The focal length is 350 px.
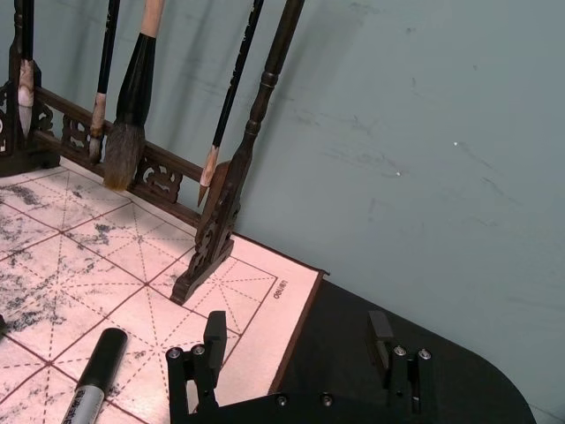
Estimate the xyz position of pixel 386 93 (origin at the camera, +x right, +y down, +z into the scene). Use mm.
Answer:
(109, -123, 357)

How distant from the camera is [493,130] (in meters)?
0.341

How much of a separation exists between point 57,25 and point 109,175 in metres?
0.260

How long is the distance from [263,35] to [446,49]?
185 millimetres

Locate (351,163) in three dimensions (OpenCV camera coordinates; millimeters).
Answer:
(80, -54, 391)

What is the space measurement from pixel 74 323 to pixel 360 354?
0.251 metres

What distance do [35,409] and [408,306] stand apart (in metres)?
0.376

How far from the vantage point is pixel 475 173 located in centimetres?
35.9

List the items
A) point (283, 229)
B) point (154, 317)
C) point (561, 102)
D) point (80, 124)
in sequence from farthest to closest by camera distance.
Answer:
1. point (283, 229)
2. point (80, 124)
3. point (561, 102)
4. point (154, 317)

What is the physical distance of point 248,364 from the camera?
28.3 centimetres

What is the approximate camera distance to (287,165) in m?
0.413

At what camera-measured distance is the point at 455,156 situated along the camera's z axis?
0.358 meters

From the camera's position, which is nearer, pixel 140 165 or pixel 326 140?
pixel 140 165

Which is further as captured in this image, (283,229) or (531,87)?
(283,229)

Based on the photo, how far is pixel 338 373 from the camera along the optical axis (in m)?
0.306

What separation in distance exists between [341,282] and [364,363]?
0.125 meters

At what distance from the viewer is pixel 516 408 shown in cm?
33.9

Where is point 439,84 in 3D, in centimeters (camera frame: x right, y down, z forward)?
(15.7, -12.6, 34.1)

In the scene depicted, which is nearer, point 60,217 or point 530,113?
point 530,113

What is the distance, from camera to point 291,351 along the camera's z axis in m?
0.308

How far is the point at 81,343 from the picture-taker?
252 mm

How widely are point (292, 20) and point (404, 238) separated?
0.263 m

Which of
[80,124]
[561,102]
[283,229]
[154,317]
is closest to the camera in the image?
[154,317]
